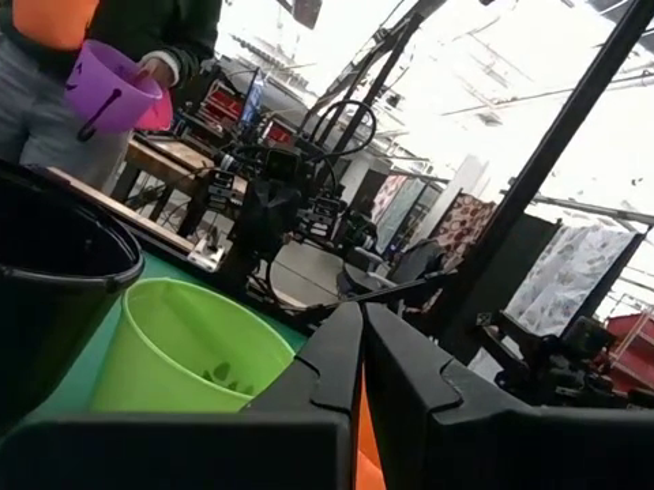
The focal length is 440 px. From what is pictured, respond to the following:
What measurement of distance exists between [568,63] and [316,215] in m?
4.468

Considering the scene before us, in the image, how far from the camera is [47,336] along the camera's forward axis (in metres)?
0.248

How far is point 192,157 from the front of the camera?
2085mm

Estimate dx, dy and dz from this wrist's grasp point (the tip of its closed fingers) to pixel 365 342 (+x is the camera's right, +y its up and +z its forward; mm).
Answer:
(-2, 0, -20)

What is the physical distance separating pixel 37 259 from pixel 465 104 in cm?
513.8

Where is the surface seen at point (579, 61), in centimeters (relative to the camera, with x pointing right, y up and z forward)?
(230.7, 167.2, 401.3)

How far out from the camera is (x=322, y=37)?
4756mm

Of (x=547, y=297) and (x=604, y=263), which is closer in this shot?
(x=604, y=263)

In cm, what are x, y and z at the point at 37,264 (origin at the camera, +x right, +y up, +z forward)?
(-23.6, -1.6, 35.6)

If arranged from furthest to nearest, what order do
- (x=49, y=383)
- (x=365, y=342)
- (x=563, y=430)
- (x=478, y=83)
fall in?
(x=478, y=83) → (x=49, y=383) → (x=365, y=342) → (x=563, y=430)

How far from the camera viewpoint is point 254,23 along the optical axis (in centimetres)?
483.6

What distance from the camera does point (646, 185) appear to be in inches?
144.53

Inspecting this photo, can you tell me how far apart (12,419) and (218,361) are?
157mm

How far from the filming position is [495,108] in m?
4.866

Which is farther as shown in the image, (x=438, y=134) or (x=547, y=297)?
(x=438, y=134)

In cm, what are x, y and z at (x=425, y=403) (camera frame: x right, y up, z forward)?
(1.4, -2.2, 6.1)

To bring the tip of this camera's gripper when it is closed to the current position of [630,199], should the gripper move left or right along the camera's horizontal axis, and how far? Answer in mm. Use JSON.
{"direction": "right", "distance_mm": 2607}

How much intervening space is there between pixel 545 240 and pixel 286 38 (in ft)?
11.086

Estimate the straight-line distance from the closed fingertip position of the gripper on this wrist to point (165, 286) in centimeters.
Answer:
28.9

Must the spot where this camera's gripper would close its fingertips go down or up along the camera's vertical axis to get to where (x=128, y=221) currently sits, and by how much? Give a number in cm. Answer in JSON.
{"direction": "up", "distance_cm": 6.2}

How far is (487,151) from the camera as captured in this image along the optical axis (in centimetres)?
492.1

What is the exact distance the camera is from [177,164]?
1812mm

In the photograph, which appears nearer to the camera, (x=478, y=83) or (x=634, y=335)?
(x=634, y=335)

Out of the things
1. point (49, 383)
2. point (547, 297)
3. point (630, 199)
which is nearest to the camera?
point (49, 383)

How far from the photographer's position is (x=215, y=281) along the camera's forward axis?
0.757 meters

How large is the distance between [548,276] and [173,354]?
3325 mm

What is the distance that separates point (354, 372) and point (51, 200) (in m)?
0.370
